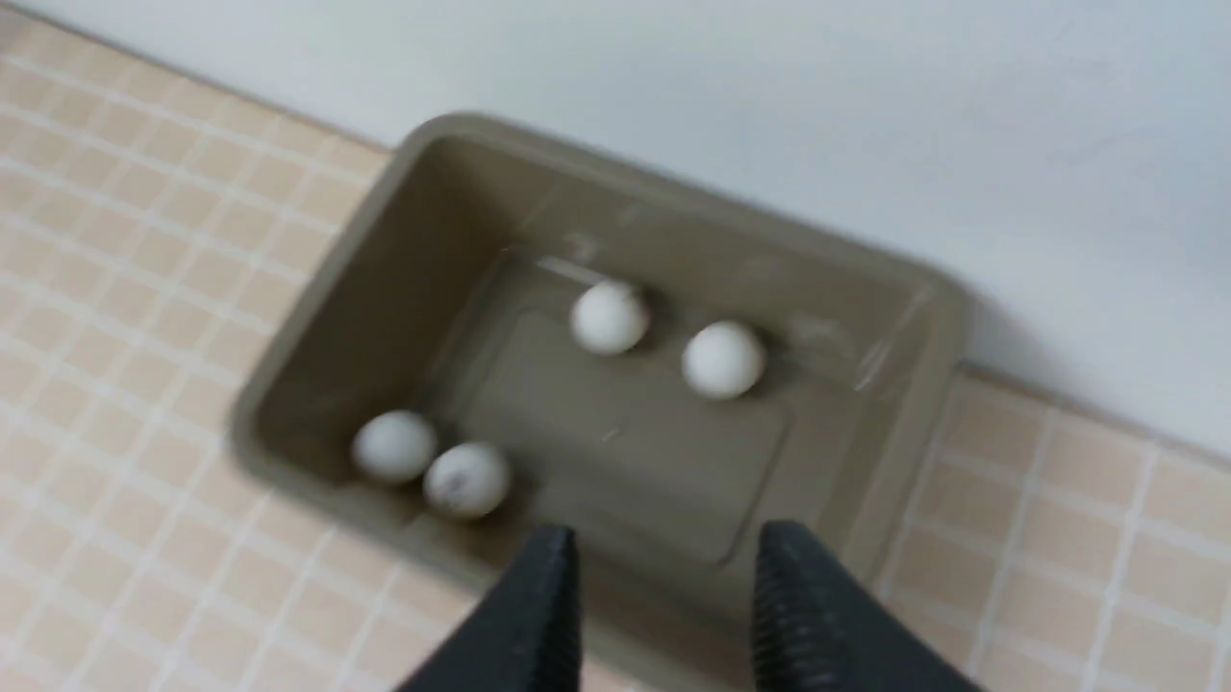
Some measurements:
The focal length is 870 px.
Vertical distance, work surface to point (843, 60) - 8.5 inches
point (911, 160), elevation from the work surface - 6.6 inches
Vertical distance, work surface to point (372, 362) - 2.6 inches
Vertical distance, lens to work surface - 17.8 inches
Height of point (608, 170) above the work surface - 4.0 inches
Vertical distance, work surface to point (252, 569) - 0.0 inches
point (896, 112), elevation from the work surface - 7.7 inches
